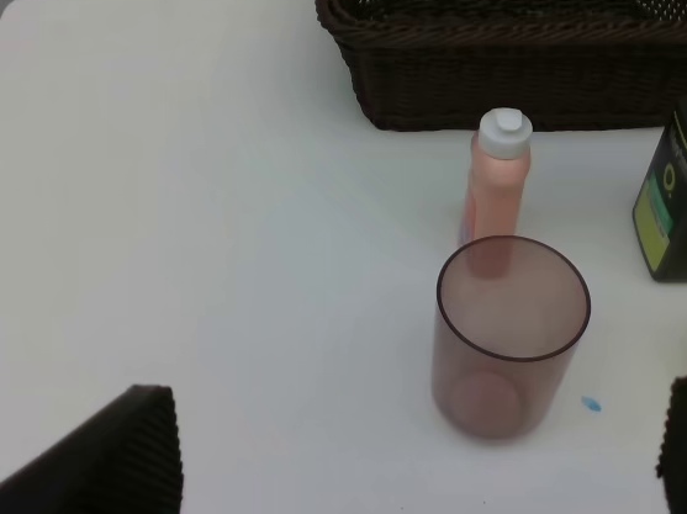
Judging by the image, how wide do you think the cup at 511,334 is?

6.5 centimeters, roughly.

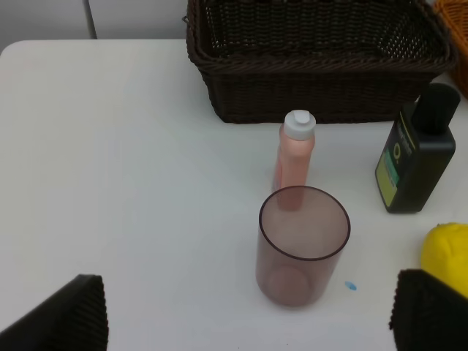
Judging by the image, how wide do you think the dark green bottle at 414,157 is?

6.6 centimeters, roughly.

